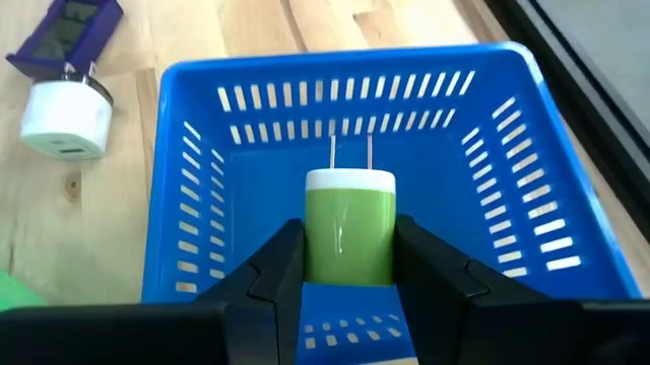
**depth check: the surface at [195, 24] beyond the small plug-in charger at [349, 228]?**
yes

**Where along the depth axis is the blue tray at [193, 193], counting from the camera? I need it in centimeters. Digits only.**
13.2

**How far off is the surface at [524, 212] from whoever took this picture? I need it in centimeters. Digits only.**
14.2

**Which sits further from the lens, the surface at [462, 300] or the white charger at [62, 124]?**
white charger at [62, 124]

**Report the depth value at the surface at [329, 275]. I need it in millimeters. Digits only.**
98

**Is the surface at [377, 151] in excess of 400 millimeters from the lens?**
no

